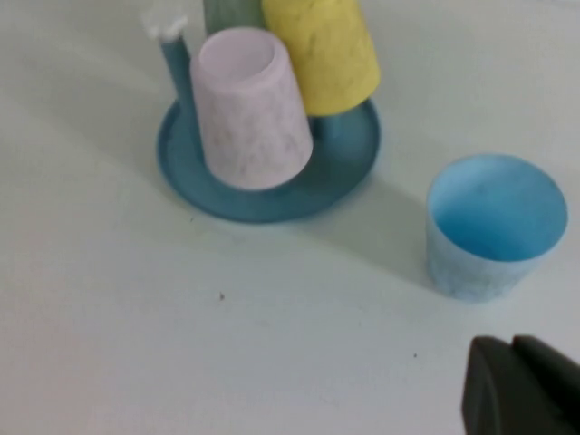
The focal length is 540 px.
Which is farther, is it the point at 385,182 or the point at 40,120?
the point at 40,120

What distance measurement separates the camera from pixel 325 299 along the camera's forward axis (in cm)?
38.3

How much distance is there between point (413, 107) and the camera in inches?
18.60

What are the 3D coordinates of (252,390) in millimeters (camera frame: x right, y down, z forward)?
(-21, 103, 355)

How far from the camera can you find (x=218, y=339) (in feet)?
1.231

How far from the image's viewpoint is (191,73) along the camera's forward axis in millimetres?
319

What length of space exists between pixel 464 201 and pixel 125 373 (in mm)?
250

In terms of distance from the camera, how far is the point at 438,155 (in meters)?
0.441

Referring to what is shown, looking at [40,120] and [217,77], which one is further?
[40,120]

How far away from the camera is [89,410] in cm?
35.7

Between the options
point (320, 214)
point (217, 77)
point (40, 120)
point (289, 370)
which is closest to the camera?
point (217, 77)

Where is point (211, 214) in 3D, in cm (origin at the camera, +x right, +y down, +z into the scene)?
(-5.8, -1.4, 43.1)

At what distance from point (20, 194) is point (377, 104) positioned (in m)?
0.314

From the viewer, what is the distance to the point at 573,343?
35.0 cm

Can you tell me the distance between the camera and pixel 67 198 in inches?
17.89

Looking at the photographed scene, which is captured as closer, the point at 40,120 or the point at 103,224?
the point at 103,224

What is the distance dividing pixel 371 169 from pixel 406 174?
28 millimetres

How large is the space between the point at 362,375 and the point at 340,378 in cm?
1.5

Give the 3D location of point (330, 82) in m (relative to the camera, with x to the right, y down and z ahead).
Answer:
(0.030, -0.101, 0.367)

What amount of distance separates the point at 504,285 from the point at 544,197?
57 mm

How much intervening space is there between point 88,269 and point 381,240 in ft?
0.727

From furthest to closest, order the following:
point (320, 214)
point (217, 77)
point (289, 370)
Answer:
point (320, 214)
point (289, 370)
point (217, 77)

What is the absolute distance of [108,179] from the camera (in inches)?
18.15
